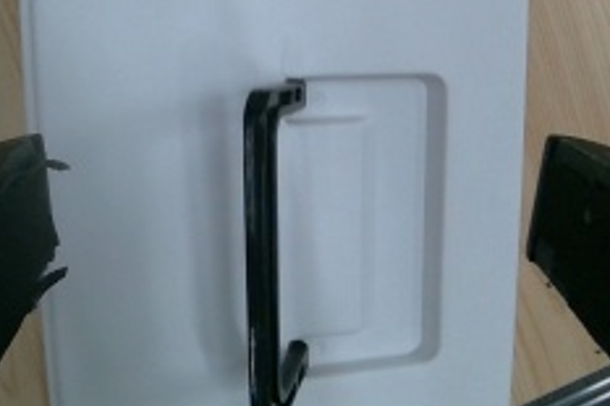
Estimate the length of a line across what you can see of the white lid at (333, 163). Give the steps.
Actual size: about 16.3 cm
Edges: (69, 163), (522, 163)
Size in the image = 522 - 69 = 453 px
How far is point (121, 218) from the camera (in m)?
0.187
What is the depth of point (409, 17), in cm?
19.6
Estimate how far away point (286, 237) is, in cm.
19.9
